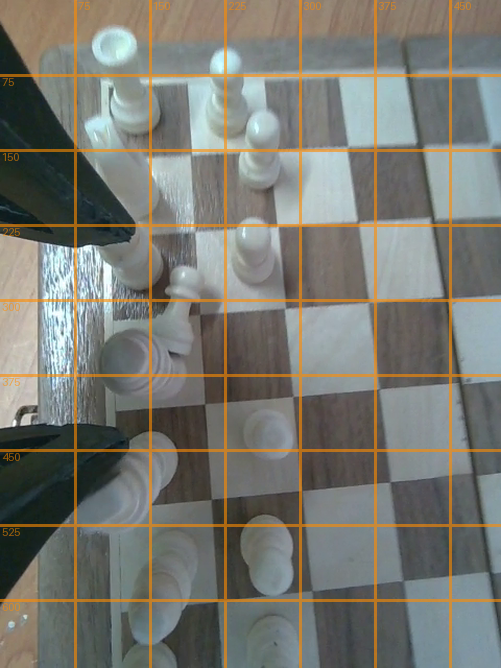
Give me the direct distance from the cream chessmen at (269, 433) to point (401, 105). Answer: 5in.
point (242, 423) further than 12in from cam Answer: No.
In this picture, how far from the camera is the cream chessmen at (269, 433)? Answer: 4in.
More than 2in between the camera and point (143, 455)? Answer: Yes.
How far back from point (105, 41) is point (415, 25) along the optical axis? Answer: 3in.
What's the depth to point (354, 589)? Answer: 5in.
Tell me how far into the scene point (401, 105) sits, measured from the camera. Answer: 6in.
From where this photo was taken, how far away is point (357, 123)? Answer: 6in.
